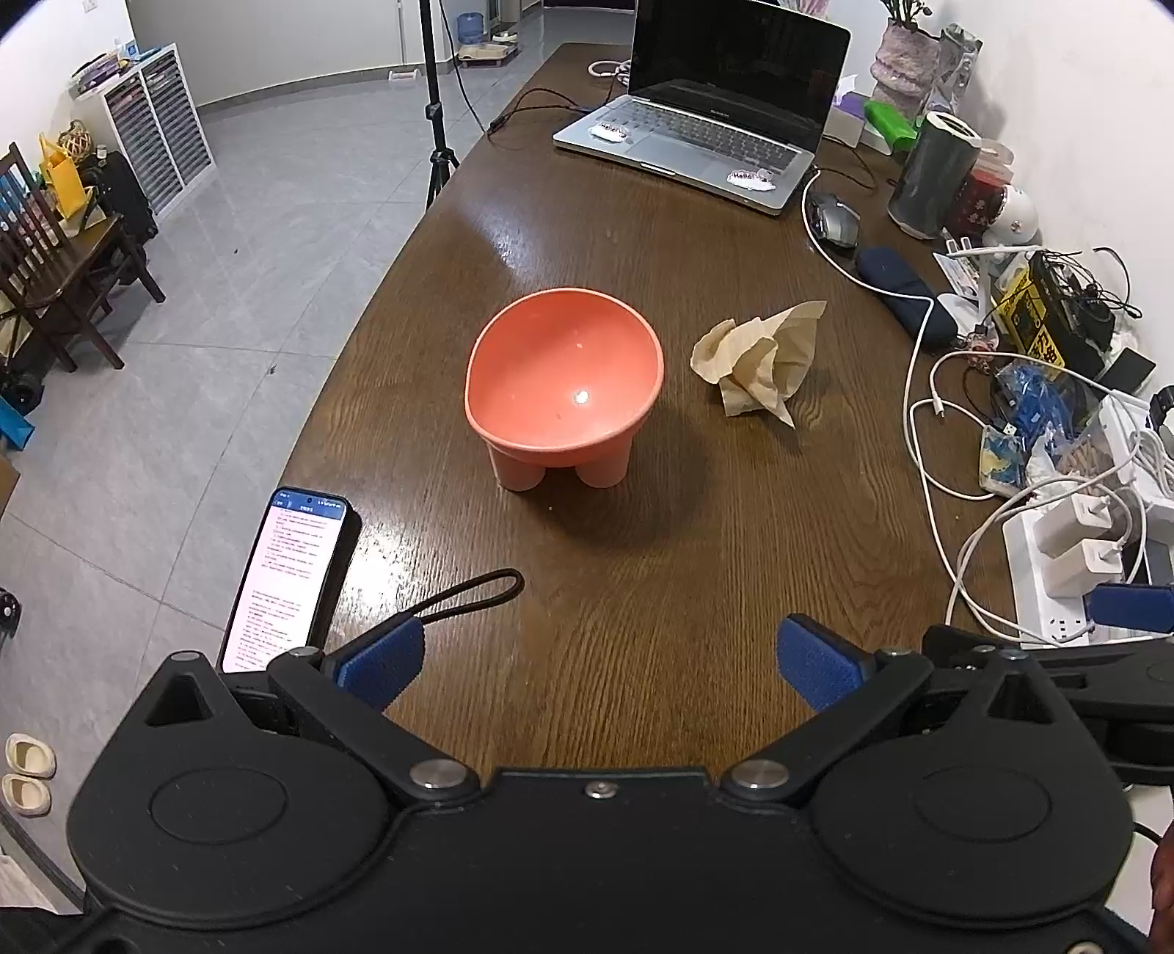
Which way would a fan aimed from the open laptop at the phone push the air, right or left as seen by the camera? left
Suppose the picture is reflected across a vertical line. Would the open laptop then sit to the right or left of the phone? left
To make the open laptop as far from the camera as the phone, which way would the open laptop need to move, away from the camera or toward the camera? toward the camera
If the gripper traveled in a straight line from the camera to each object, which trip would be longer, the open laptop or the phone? the open laptop
